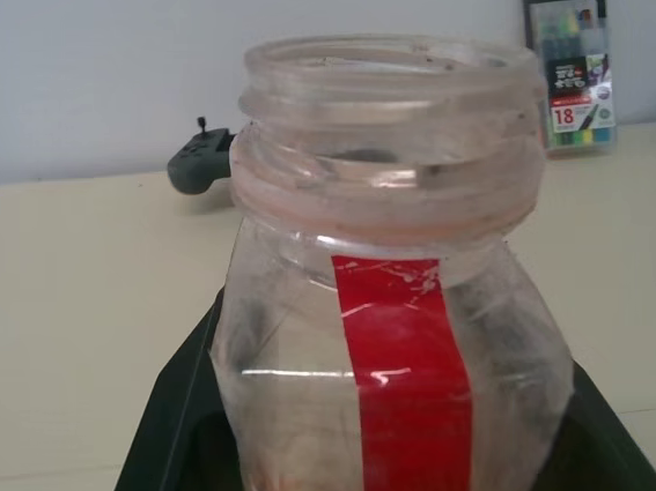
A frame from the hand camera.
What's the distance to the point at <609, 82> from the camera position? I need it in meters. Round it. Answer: Depth: 0.47 meters.
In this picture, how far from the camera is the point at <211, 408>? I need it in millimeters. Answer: 64 millimeters, roughly.
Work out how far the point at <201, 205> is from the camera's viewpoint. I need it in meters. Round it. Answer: That's 0.44 meters.
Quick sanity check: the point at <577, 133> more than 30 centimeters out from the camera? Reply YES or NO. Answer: YES
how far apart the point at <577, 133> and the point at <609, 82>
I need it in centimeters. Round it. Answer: Around 6 centimeters.
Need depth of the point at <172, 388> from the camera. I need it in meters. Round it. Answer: It's about 0.07 meters away.
